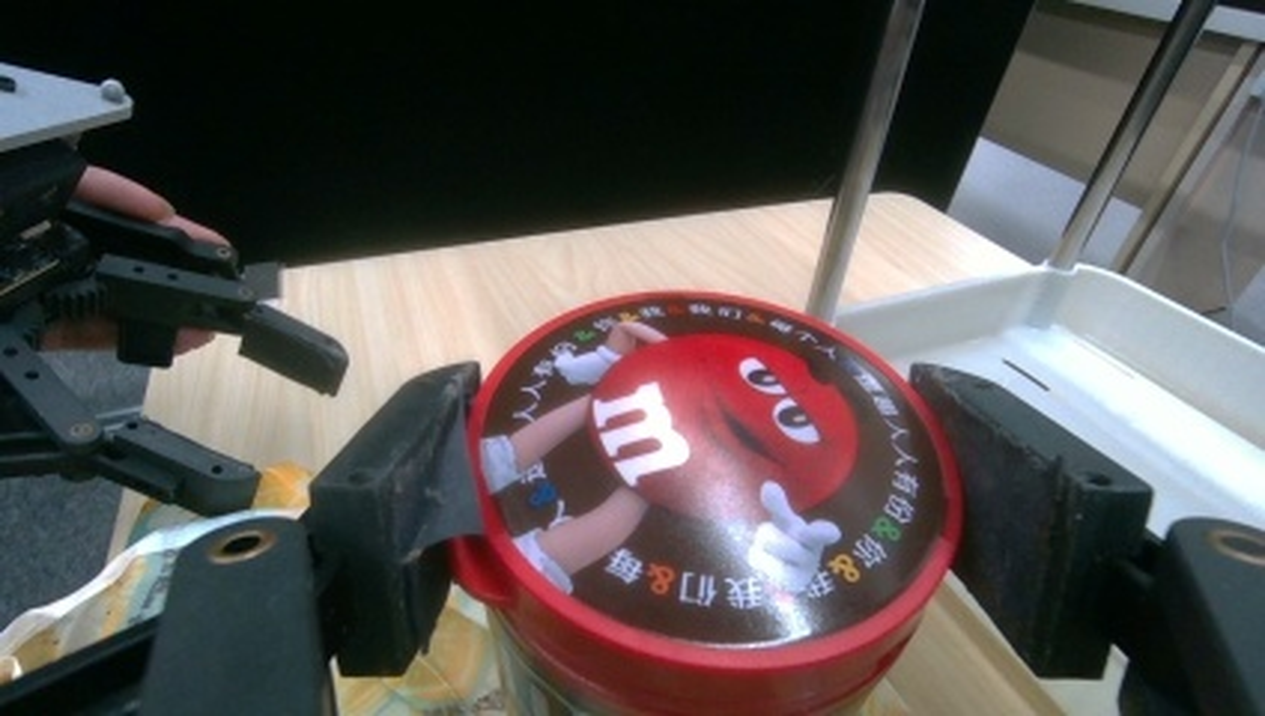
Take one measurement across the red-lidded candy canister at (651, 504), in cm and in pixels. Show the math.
Physical size ≈ 5.8 cm
Edges: (481, 504), (959, 504)
Size in the image = 959 - 481 = 478 px
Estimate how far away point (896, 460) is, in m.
0.083
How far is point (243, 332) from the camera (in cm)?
24.7
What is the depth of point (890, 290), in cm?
45.2
